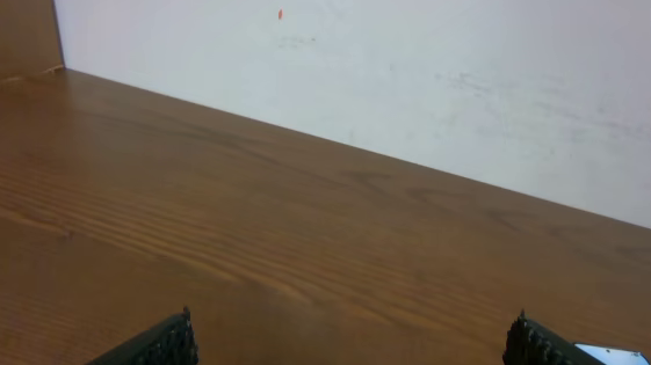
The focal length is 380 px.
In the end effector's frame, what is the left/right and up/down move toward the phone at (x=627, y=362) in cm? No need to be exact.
right: 24 centimeters, down: 20 centimeters

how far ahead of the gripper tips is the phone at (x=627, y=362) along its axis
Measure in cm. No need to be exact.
17 centimeters

